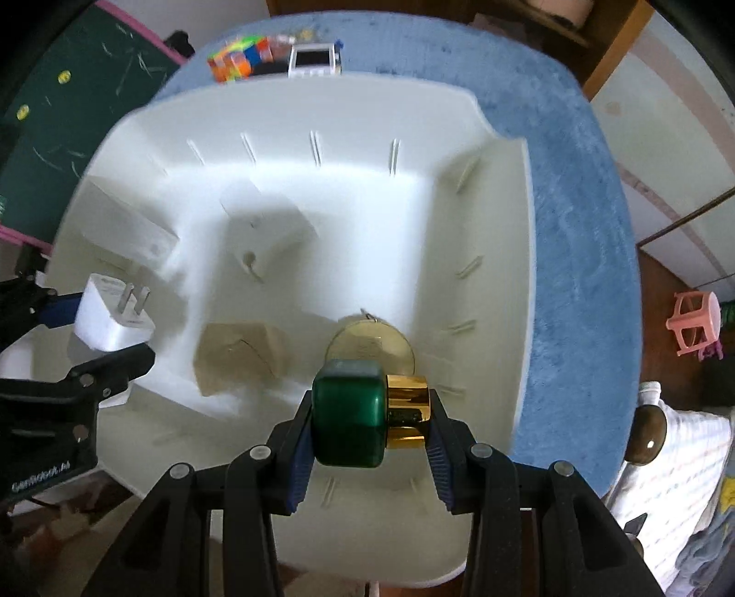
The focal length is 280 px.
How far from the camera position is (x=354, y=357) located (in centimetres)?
15.7

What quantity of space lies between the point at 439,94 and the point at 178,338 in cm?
23.5

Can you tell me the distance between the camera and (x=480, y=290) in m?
0.143

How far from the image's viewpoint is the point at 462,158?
16.0 centimetres

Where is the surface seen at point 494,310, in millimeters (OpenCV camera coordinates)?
(56, -7, 122)

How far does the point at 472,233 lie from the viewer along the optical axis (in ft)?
0.554

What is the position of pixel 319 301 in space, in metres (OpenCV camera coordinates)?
(-0.034, -0.015, 0.180)

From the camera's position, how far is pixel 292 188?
0.192 meters

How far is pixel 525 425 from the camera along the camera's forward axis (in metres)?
0.169

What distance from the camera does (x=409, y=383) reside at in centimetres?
10.8

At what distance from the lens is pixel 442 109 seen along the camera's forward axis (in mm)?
125

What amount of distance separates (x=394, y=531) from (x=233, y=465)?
0.095 m

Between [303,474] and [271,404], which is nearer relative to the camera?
[303,474]

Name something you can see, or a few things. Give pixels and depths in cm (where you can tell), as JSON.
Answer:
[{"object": "charger", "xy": [112, 321]}, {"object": "pink stool", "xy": [693, 321]}, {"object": "round yellowish disc", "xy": [372, 345], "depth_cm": 15.7}, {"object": "round blue-covered table", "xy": [579, 193], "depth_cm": 19.5}]

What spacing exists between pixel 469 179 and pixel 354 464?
0.604ft

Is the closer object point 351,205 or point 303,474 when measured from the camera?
point 303,474

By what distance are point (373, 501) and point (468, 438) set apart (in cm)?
9.7

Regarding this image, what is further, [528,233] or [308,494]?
[308,494]
